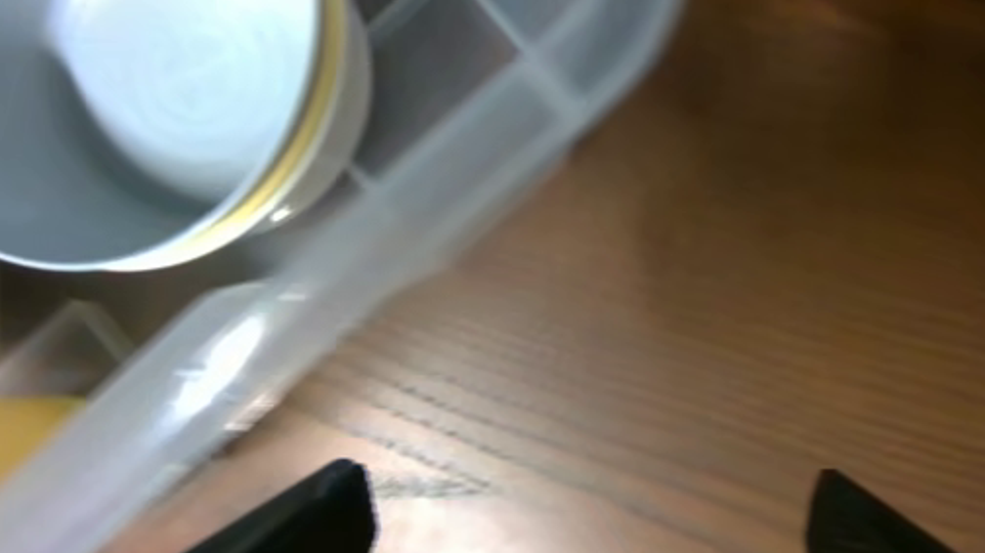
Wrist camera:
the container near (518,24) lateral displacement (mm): left by 21
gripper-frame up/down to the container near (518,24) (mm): up by 63
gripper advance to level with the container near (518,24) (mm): 151
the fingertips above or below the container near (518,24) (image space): below
